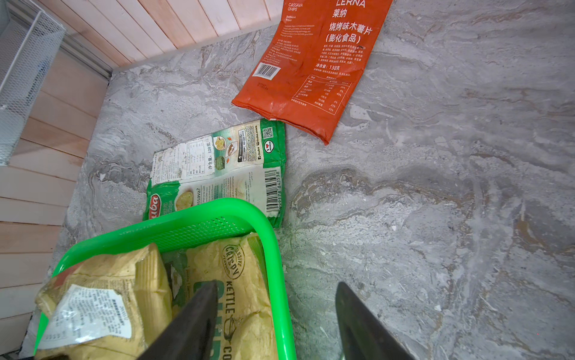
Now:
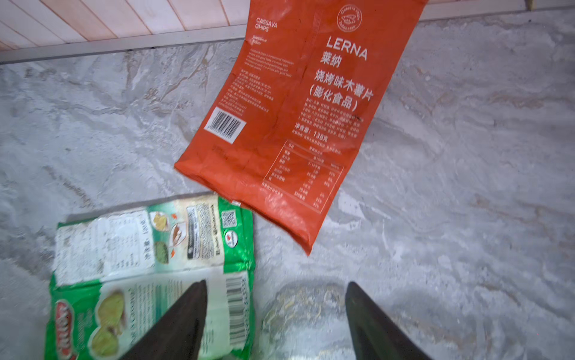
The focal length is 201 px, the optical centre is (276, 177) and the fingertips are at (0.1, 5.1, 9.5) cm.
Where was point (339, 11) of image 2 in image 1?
out of view
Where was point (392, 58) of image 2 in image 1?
[385, 3]
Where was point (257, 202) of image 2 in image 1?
[287, 114]
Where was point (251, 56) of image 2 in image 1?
[285, 30]
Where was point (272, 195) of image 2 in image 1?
[299, 106]
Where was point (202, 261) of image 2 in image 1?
[248, 162]
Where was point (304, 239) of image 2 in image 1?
[322, 135]
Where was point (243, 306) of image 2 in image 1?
[277, 188]
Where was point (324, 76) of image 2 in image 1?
[336, 26]
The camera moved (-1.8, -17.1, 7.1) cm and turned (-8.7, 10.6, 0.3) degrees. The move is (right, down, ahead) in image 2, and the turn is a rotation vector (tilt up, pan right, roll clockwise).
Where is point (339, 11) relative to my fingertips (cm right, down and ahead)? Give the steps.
Same point in image 1: out of view, so can't triangulate
Depth by eye ≈ 21.7 cm
Right of the camera ≈ 6.9 cm
Down from the camera ≈ -16.7 cm
From the fingertips = (right, down, depth) - fingertips = (6.9, -16.7, 21.7) - (0.1, 5.1, 9.5) = (6.8, -21.8, 12.2) cm
Between the fingers? no
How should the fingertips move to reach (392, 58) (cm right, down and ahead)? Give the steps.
Same point in image 1: (385, 3)
Lens distortion: small, but non-square pixels can throw off triangulation
Depth by eye ≈ 21.9 cm
Right of the camera ≈ 12.7 cm
Down from the camera ≈ -12.1 cm
From the fingertips = (right, down, depth) - fingertips = (12.7, -12.1, 21.9) - (0.1, 5.1, 9.5) = (12.6, -17.2, 12.4) cm
Between the fingers? no
